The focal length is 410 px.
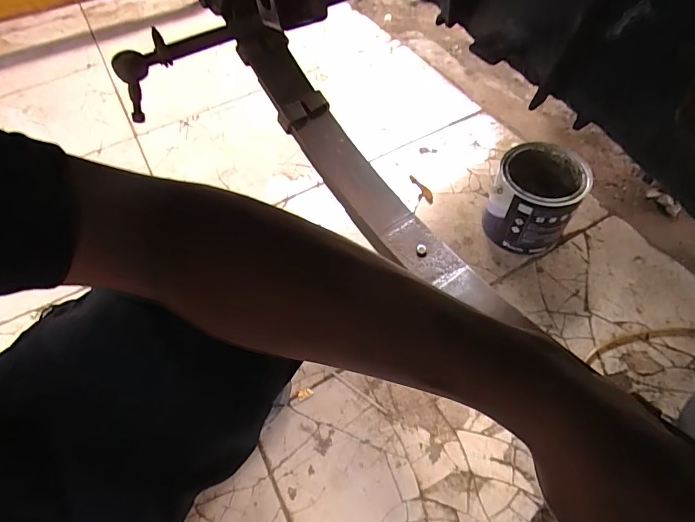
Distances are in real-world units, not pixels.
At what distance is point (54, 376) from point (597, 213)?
887 millimetres

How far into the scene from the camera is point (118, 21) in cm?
120.8

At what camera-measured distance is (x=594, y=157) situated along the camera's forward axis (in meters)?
0.90

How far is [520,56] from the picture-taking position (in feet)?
0.72

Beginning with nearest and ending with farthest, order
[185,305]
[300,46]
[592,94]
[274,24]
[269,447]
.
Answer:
[592,94] < [185,305] < [274,24] < [269,447] < [300,46]

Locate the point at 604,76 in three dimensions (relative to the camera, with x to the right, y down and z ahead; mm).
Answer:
(124, -89, 196)

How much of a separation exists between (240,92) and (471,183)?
65.9 centimetres

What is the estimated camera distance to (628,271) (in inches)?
28.98

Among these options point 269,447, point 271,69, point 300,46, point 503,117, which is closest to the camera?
point 271,69

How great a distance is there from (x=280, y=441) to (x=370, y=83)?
910mm

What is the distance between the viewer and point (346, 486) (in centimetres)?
60.1

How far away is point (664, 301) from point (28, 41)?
5.343 ft

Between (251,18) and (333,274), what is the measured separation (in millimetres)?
443

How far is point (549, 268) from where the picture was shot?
76.1 centimetres

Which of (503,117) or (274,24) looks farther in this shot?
(503,117)

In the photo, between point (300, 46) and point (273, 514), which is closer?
point (273, 514)

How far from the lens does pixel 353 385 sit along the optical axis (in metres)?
0.68

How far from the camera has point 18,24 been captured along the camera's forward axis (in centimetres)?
111.9

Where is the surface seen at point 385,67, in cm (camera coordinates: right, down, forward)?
(10.5, -52.7, 111.4)

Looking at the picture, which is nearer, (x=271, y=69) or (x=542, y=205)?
(x=271, y=69)

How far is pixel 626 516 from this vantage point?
0.20 m

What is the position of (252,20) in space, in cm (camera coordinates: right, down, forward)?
(-12.1, -30.7, 52.1)

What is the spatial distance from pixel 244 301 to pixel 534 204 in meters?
0.57
